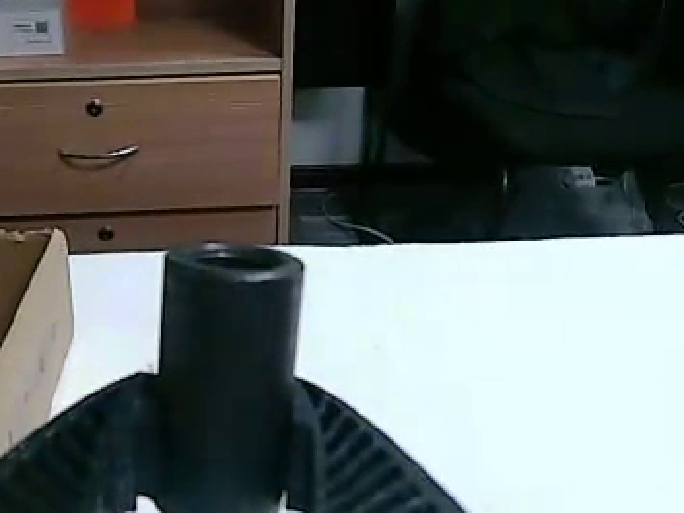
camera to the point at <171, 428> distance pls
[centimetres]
12.0 cm
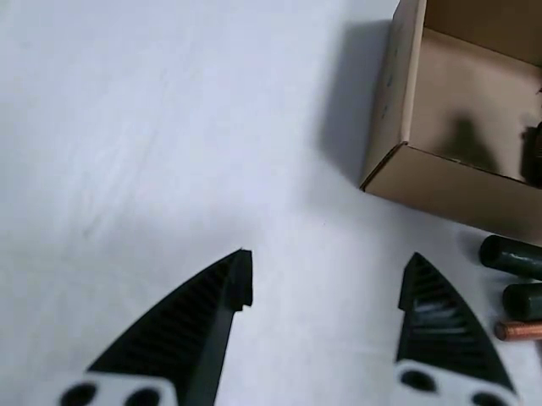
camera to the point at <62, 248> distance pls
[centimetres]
18.6 cm
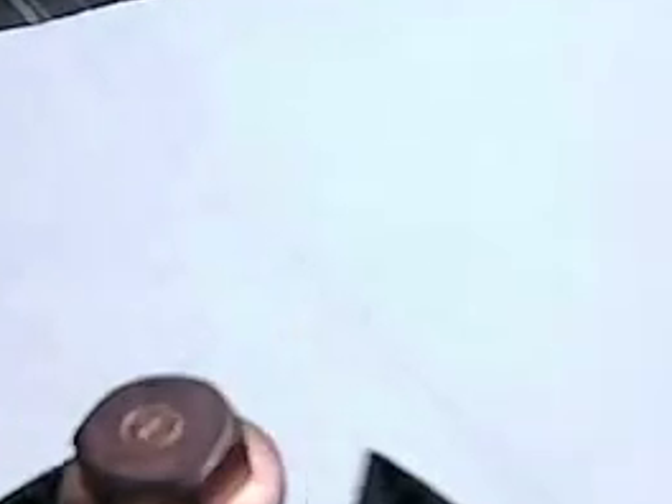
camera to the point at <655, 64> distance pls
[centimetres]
57.5 cm
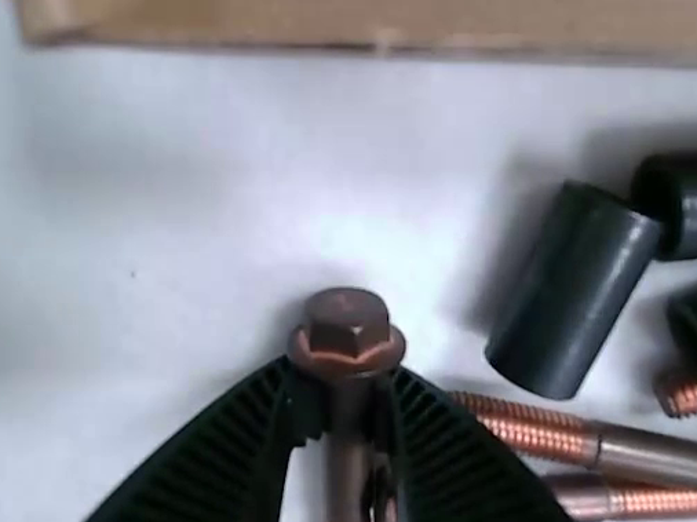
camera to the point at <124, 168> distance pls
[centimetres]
11.5 cm
